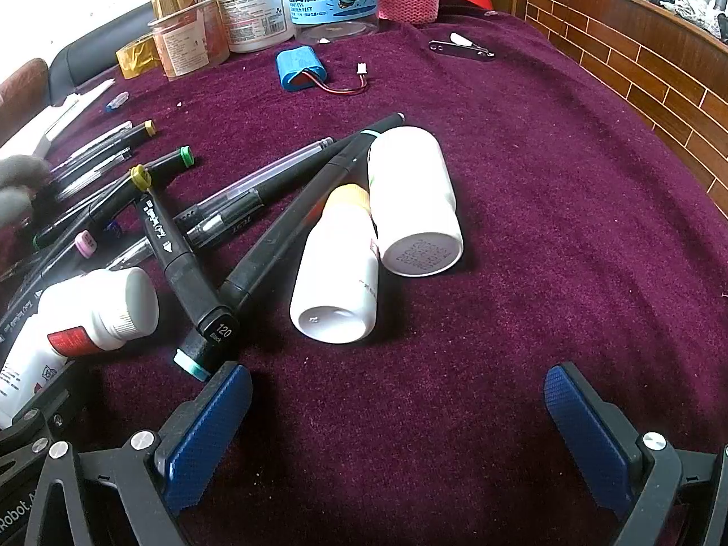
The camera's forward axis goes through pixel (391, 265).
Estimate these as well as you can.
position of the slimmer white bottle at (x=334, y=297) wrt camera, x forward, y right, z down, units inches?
(4.0, -0.7, 0.3)

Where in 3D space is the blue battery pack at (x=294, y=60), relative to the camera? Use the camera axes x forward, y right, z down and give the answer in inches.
(9.6, -3.3, -6.8)

